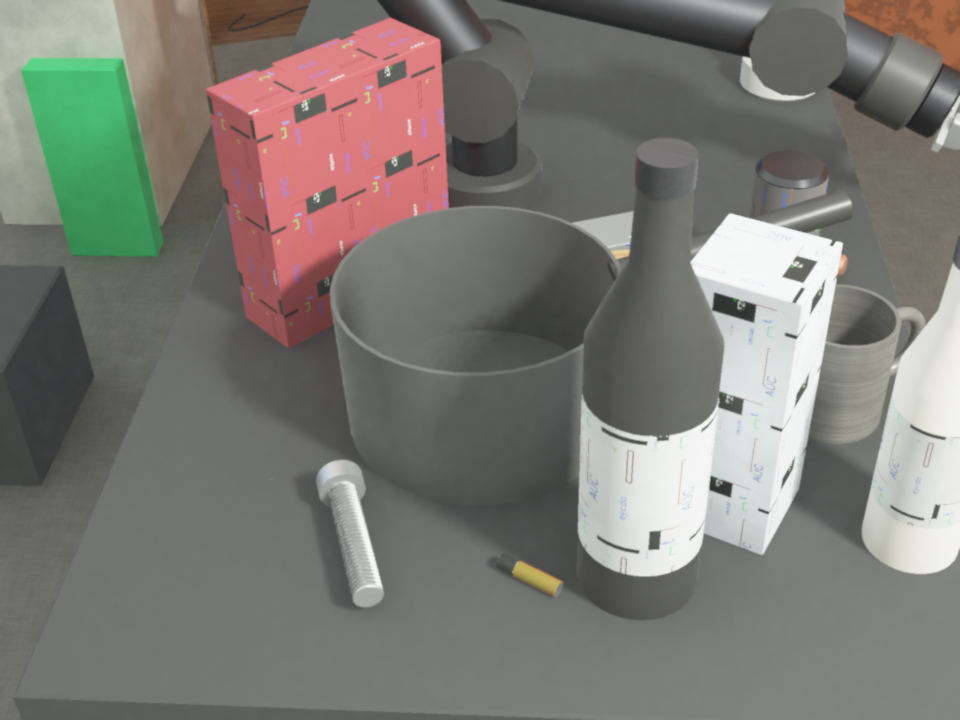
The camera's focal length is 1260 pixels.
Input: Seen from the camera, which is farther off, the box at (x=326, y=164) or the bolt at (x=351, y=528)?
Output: the box
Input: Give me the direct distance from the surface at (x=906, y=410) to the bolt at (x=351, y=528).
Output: about 0.346 m
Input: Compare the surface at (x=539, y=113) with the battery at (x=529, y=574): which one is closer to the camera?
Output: the battery at (x=529, y=574)
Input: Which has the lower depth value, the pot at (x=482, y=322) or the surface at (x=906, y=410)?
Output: the surface at (x=906, y=410)
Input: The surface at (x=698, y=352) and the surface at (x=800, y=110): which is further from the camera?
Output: the surface at (x=800, y=110)
